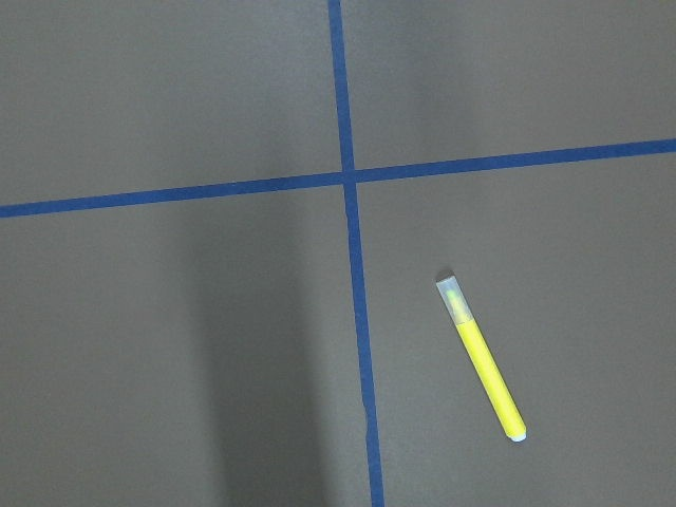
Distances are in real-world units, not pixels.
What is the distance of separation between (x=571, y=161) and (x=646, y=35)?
0.367 feet

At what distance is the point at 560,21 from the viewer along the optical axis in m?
0.38

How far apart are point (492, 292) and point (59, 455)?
1.254 ft

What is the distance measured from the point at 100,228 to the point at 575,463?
1.392 ft

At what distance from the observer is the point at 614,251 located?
376 mm

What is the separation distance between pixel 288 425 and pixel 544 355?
0.21m

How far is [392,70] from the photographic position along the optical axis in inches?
15.23

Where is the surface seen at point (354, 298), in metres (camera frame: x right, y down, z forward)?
(0.013, 0.037, 0.390)

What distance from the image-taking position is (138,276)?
40.2 cm

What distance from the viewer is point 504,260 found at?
381mm

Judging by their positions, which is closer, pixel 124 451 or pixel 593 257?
pixel 593 257

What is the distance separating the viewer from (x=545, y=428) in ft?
1.25

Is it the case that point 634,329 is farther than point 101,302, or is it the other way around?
point 101,302

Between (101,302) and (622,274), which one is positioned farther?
(101,302)

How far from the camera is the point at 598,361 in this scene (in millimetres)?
377

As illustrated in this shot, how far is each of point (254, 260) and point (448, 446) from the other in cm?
21.4

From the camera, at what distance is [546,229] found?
14.92 inches

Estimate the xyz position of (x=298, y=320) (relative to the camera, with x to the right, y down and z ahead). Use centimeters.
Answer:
(-3.2, 5.6, 39.3)

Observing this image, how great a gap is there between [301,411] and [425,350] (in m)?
0.11

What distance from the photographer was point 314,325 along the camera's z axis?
392 millimetres

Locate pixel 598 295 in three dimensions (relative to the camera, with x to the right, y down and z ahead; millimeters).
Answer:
(201, 34, 377)
